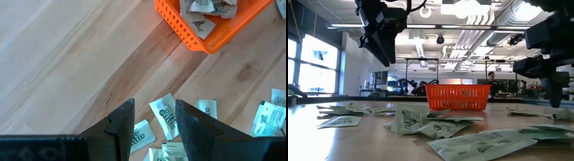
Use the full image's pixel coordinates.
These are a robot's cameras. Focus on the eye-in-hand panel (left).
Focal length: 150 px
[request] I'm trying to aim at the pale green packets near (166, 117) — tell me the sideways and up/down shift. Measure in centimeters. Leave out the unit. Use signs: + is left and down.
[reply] -2.2, 6.6
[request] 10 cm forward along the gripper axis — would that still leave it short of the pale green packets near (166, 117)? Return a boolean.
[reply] False
